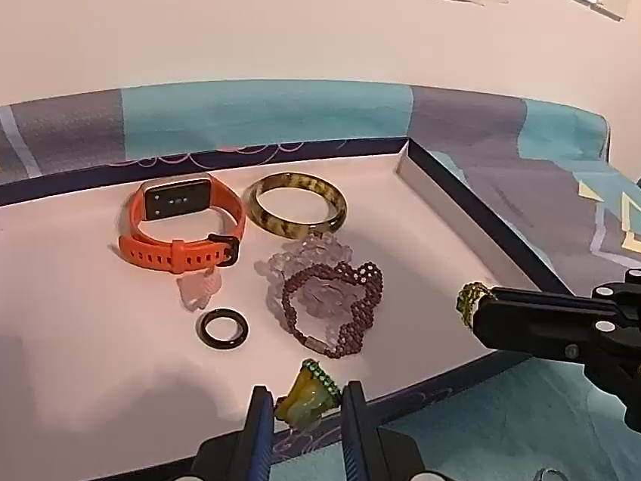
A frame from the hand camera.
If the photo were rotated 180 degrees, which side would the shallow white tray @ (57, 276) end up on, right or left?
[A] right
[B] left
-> A
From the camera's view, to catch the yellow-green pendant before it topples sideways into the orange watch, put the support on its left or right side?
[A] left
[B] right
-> A
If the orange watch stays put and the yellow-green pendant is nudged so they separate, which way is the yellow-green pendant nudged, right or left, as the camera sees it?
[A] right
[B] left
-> A
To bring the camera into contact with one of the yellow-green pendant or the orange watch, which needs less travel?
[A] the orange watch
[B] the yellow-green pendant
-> B
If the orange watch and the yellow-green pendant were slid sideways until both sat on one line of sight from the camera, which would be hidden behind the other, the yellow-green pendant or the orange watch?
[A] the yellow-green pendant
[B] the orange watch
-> B
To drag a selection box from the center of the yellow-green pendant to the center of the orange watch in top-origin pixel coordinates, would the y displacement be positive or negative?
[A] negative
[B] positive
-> A
